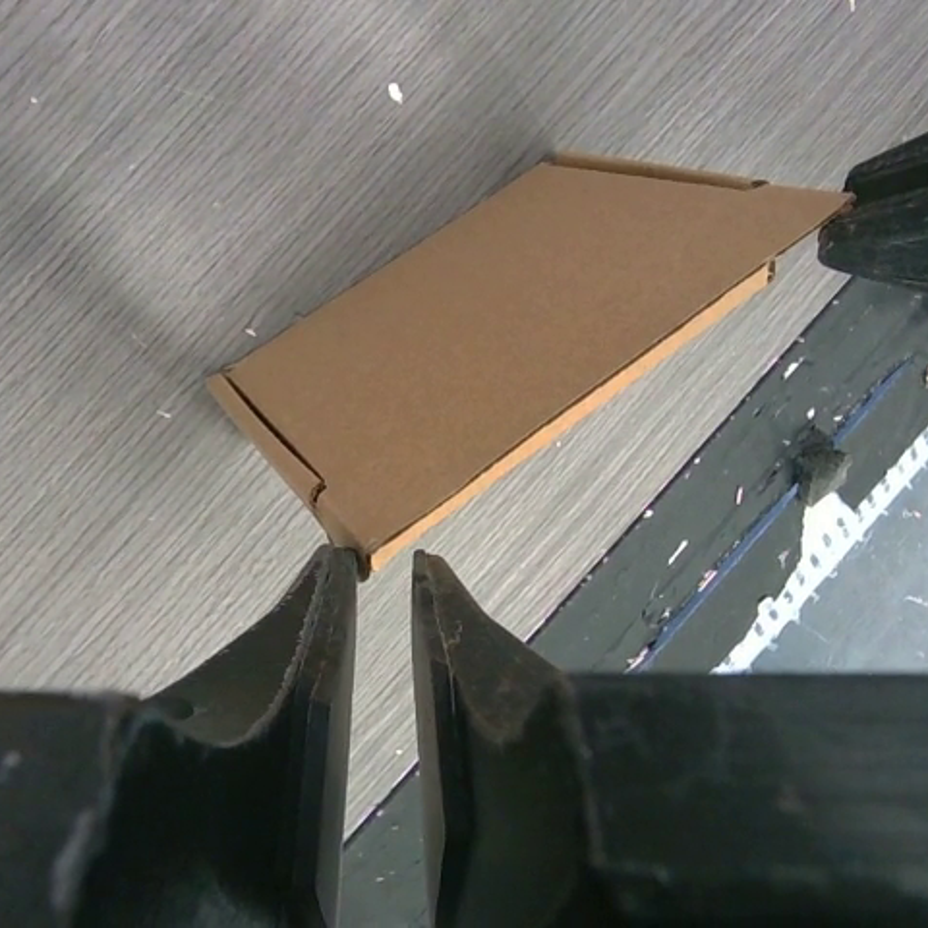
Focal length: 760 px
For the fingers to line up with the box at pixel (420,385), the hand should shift 0.9 cm right.
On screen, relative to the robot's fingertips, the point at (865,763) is lower.
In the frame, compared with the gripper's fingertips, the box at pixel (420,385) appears higher.
